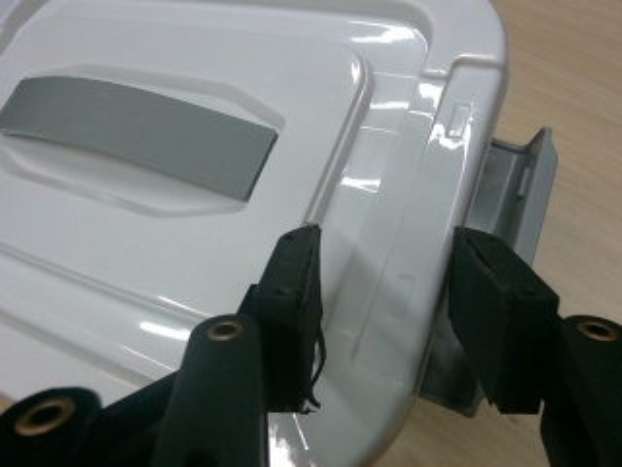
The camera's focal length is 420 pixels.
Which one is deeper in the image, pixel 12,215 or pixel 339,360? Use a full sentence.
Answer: In terms of distance to the camera, between pixel 339,360 and pixel 12,215 the larger belongs to pixel 12,215.
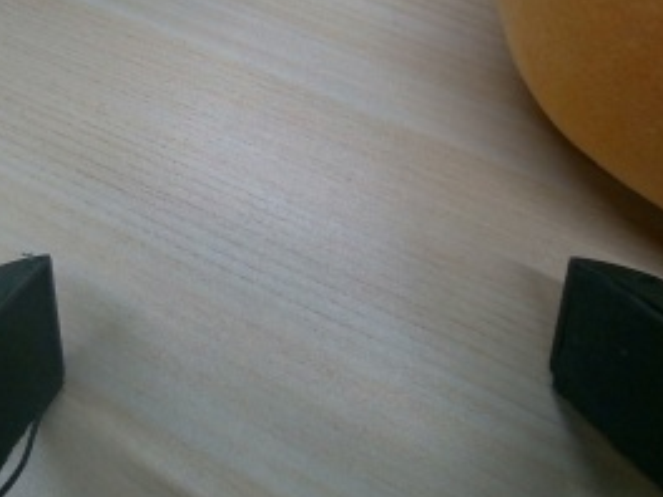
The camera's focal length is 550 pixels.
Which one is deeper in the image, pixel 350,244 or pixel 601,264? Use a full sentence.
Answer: In terms of distance to the camera, between pixel 601,264 and pixel 350,244 the larger belongs to pixel 350,244.
